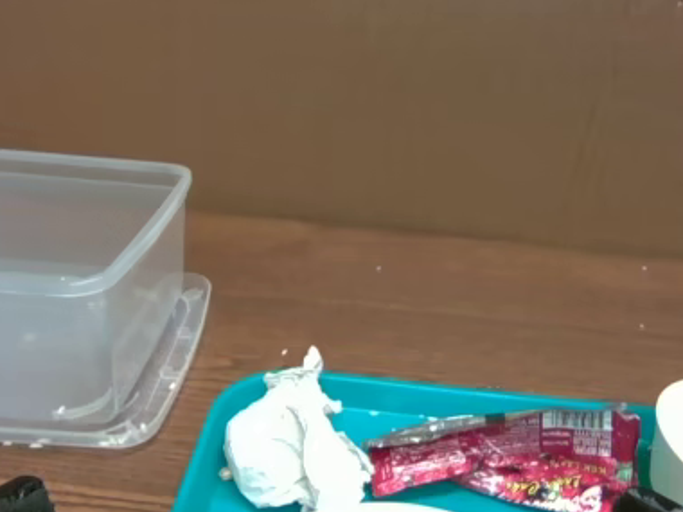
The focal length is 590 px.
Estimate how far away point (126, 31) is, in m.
0.532
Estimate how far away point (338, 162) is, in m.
0.579
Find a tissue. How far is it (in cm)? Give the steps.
Location: (299, 464)
Endpoints: (232, 472), (332, 426)
Apparent size = √((332 − 232)² + (472 − 426)²) = 110 px
Real size ≈ 5.4 cm
Distance = focal length × real size / apparent size = 590 × 5.4 / 110 = 29.0 cm
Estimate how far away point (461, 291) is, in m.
0.507
